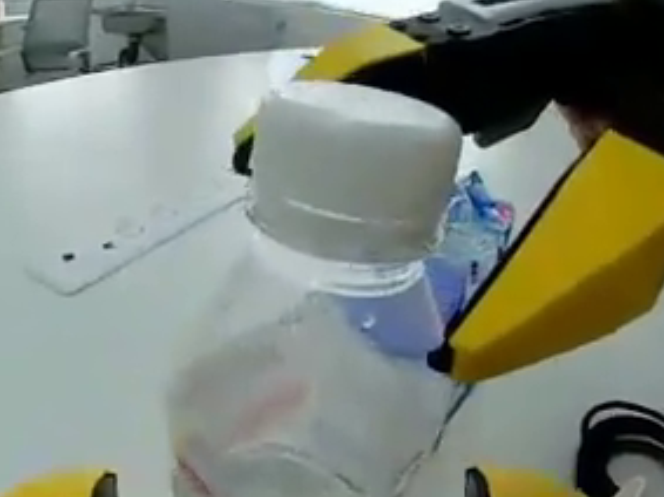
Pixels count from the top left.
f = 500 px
Which is nearest the camera out of the blue wrapper at (472, 221) and the spot at (601, 209)? -> The spot at (601, 209).
Which is nearest the camera out of the white power strip at (139, 235) and the spot at (578, 254)? -> The spot at (578, 254).
Which is nearest the camera out of the spot at (489, 350) and the spot at (226, 12)? -> The spot at (489, 350).
Which is nearest the camera out of the spot at (34, 1) and the spot at (364, 52)? -> The spot at (364, 52).
Could you tell me how far apart the blue wrapper at (472, 221) and the white power strip at (139, 235) really are, in centimeters? -> ~27.9 cm.
What's the range from the camera to the spot at (648, 130), in centimeters? -> ~8.7 cm.
